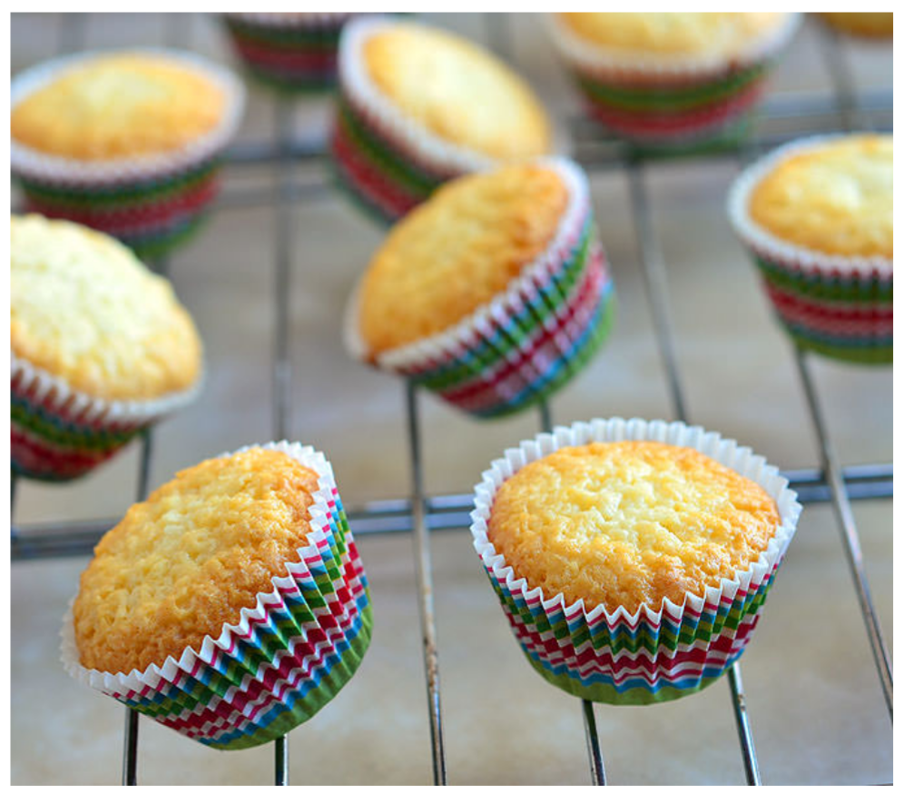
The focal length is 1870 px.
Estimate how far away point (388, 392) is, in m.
0.571
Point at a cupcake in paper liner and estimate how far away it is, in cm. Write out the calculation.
Location: (632, 552)
Edges: (479, 555), (784, 552)
Size in pixels = sqrt((784 - 479)**2 + (555 - 552)**2) = 305 px
Real size ~ 6.5 cm
Distance = focal length * real size / size in pixels = 1870 * 6.5 / 305 = 39.9 cm
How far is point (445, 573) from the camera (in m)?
0.518
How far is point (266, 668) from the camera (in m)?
0.397
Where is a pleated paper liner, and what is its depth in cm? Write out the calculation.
Location: (643, 633)
Edges: (512, 622), (790, 540)
Size in pixels = sqrt((790 - 512)**2 + (622 - 540)**2) = 290 px
Real size ~ 6.2 cm
Distance = focal length * real size / size in pixels = 1870 * 6.2 / 290 = 40.0 cm
